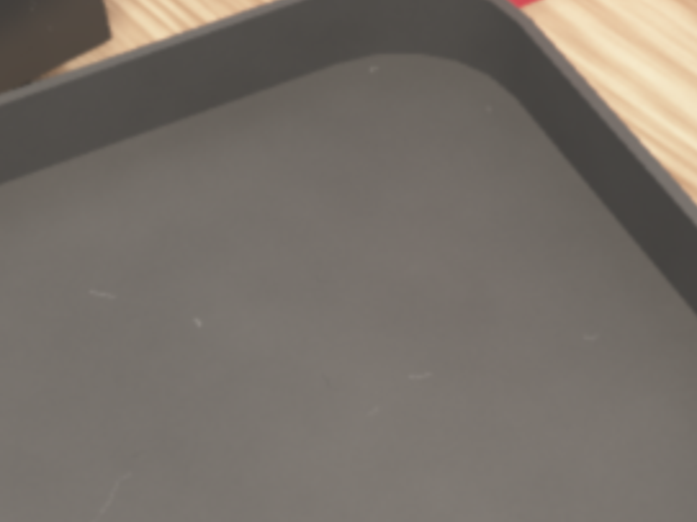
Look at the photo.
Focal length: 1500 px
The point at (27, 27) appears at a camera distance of 28 centimetres.
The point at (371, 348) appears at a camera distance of 24 centimetres.
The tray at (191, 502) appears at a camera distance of 22 centimetres.
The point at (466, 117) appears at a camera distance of 27 centimetres.
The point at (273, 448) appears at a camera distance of 23 centimetres.
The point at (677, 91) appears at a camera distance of 28 centimetres.
